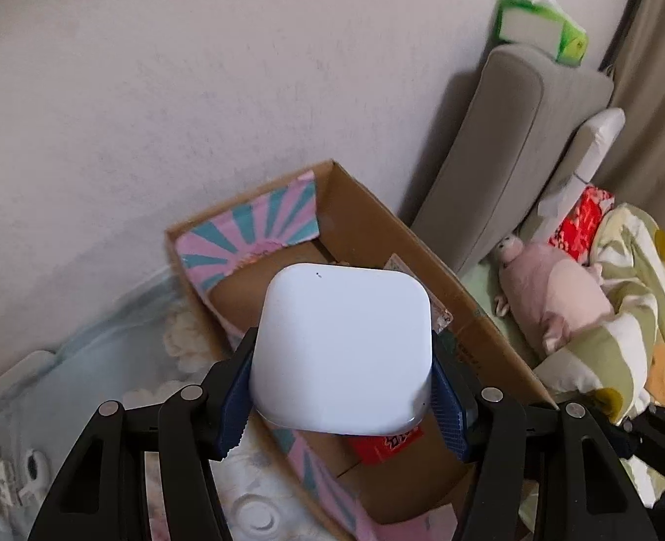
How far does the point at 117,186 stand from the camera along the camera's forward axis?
172 millimetres

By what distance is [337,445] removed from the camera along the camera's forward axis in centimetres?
24.4

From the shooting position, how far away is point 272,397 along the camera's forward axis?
3.53 inches

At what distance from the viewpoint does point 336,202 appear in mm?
284

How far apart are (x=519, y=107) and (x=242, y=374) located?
366 millimetres

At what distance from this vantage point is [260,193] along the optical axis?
0.803 ft

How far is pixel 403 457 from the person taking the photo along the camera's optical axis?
23.5cm

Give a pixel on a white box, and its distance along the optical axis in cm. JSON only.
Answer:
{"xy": [343, 345], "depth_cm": 9.6}

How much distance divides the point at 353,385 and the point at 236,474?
0.737ft

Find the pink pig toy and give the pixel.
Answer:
[556,302]

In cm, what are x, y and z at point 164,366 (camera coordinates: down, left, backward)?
(9.6, 17.3, -26.4)

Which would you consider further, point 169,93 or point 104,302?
point 104,302

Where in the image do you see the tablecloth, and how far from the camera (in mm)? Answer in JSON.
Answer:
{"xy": [112, 332], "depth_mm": 260}

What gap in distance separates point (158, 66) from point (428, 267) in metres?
0.24

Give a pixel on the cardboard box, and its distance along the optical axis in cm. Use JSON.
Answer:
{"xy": [441, 272], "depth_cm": 21.7}

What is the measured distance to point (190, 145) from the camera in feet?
0.63

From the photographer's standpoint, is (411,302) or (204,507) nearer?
(204,507)

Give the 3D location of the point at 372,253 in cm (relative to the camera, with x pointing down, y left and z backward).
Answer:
(-1.5, -3.5, -26.9)

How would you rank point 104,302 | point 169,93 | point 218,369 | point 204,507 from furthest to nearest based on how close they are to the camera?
point 104,302 > point 169,93 > point 218,369 > point 204,507

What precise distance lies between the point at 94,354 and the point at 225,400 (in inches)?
11.67

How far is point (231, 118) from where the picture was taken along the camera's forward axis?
0.20m
